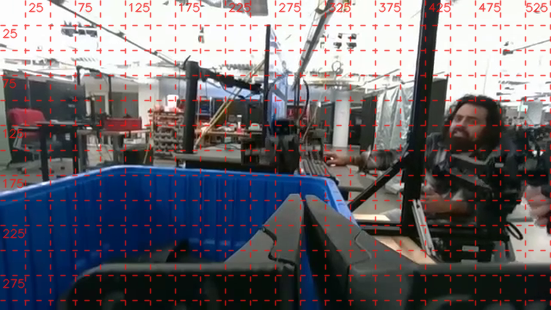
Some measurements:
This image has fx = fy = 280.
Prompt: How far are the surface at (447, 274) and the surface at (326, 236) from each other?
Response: 41 mm

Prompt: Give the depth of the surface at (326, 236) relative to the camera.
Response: 74 mm

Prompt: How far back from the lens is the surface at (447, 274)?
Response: 35 mm

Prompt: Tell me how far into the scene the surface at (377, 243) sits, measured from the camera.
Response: 67 mm

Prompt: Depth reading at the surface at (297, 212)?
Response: 87 mm

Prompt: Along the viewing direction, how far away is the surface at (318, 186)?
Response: 493 mm

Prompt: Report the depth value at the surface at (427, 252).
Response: 701 mm

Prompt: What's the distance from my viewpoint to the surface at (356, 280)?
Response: 55 mm

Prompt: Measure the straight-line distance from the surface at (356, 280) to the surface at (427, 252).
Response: 773 mm

